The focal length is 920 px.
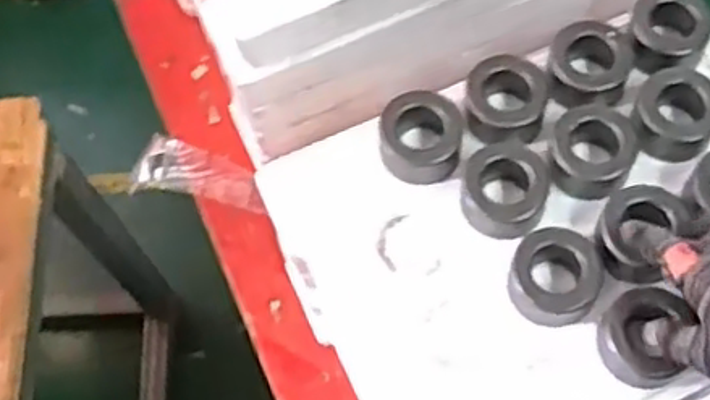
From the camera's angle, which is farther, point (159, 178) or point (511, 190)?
point (159, 178)

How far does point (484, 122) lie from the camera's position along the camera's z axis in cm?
67.7

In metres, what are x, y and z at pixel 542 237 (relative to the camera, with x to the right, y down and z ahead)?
(0.128, 0.025, 0.624)

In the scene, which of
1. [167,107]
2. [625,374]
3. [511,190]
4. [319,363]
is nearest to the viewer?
[625,374]

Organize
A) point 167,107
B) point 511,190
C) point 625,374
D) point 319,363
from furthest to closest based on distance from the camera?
point 167,107
point 319,363
point 511,190
point 625,374

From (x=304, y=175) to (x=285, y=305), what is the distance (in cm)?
16.3

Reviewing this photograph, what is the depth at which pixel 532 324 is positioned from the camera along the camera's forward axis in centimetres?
63.1

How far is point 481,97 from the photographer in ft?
2.219

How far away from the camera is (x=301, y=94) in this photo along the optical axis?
728mm

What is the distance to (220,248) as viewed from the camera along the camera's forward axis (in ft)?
2.736

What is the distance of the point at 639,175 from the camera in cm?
68.2

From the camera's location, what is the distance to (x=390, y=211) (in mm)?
678

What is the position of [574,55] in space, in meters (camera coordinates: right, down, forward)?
(0.168, -0.110, 0.703)

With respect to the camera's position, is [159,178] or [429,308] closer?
[429,308]

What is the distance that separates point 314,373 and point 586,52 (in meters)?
0.347

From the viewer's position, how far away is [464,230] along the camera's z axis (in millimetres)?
663

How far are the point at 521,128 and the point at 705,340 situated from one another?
22.5 cm

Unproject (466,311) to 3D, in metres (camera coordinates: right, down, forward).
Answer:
(0.078, 0.078, 0.640)

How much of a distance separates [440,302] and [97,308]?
2.938ft

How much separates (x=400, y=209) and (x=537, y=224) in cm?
10.1

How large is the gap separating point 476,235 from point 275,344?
9.10 inches

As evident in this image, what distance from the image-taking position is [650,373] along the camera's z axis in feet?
1.966

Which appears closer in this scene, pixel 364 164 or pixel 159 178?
pixel 364 164
